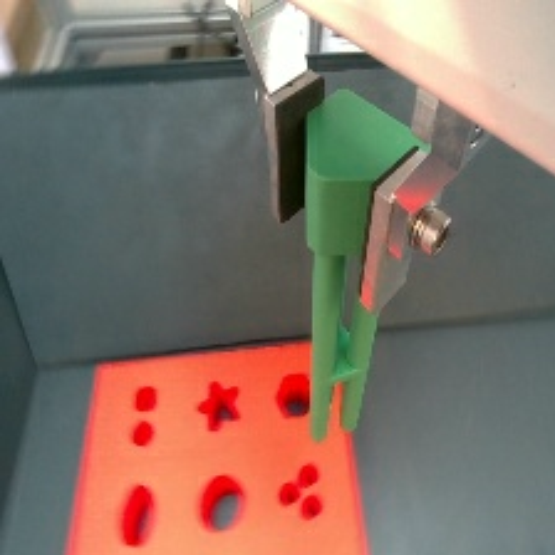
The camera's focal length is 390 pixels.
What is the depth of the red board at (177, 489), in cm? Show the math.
True size ≈ 23.6 cm
Endpoints: (78, 489), (358, 489)
Size in pixels = 358 − 78 = 280 px
Distance from the camera = focal length × true size / size in pixels = 390 × 23.6 / 280 = 32.9 cm
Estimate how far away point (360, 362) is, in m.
0.19
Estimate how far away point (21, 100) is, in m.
0.36
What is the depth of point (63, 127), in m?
0.37
